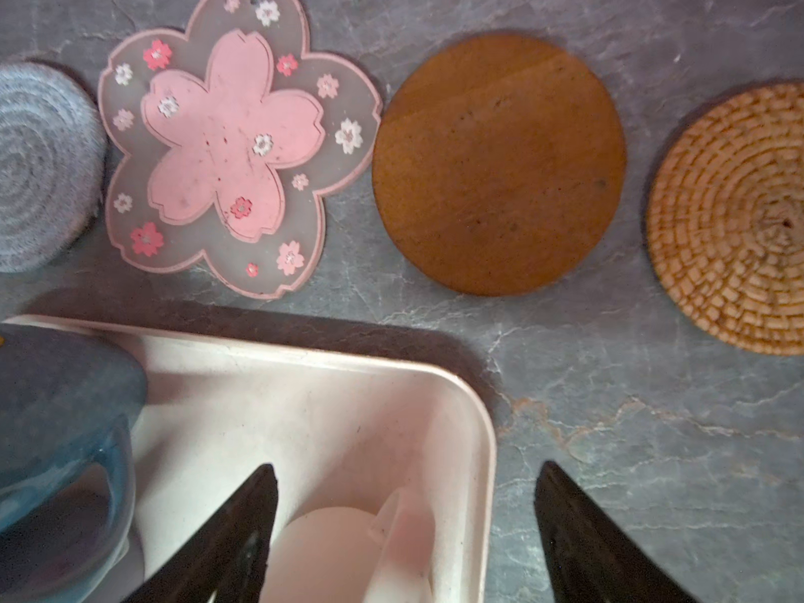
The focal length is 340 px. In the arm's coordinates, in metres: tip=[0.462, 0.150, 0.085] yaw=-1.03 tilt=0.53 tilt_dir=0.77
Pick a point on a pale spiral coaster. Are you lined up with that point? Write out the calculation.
Pale spiral coaster: at (17, 149)
Going straight down, the gripper lands at: (422, 417)
Offset right in the image ~ -0.220 m
Offset up in the image ~ 0.127 m
Image right, in the arm's axes = (cos(yaw), sin(yaw)) = (cos(-1.03), sin(-1.03)) = (0.515, -0.857)
Image up, in the arm's axes = (-sin(yaw), cos(yaw)) = (0.857, 0.515)
Move = offset right * image right + offset up * image up = -0.220 * (0.515, -0.857) + 0.127 * (0.857, 0.515) = (-0.004, 0.254) m
Target = tip + move = (0.462, 0.150) + (-0.004, 0.254) = (0.458, 0.404) m
Distance to move = sqrt((-0.004)**2 + 0.254**2) = 0.254 m
Lined up (within 0.02 m)? 0.254 >= 0.02, so no
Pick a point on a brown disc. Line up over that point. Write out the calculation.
Brown disc: at (500, 164)
Going straight down, the gripper lands at: (422, 417)
Offset right in the image ~ 0.035 m
Offset up in the image ~ 0.107 m
Image right, in the arm's axes = (cos(yaw), sin(yaw)) = (cos(-1.03), sin(-1.03)) = (0.515, -0.857)
Image up, in the arm's axes = (-sin(yaw), cos(yaw)) = (0.857, 0.515)
Move = offset right * image right + offset up * image up = 0.035 * (0.515, -0.857) + 0.107 * (0.857, 0.515) = (0.110, 0.025) m
Target = tip + move = (0.462, 0.150) + (0.110, 0.025) = (0.572, 0.175) m
Distance to move = sqrt(0.110**2 + 0.025**2) = 0.113 m
Lined up already (within 0.02 m)? 0.113 >= 0.02, so no
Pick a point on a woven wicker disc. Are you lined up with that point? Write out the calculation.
Woven wicker disc: at (768, 220)
Going straight down, the gripper lands at: (422, 417)
Offset right in the image ~ 0.147 m
Offset up in the image ~ 0.083 m
Image right, in the arm's axes = (cos(yaw), sin(yaw)) = (cos(-1.03), sin(-1.03)) = (0.515, -0.857)
Image up, in the arm's axes = (-sin(yaw), cos(yaw)) = (0.857, 0.515)
Move = offset right * image right + offset up * image up = 0.147 * (0.515, -0.857) + 0.083 * (0.857, 0.515) = (0.147, -0.083) m
Target = tip + move = (0.462, 0.150) + (0.147, -0.083) = (0.609, 0.067) m
Distance to move = sqrt(0.147**2 + (-0.083)**2) = 0.169 m
Lined up (within 0.02 m)? 0.169 >= 0.02, so no
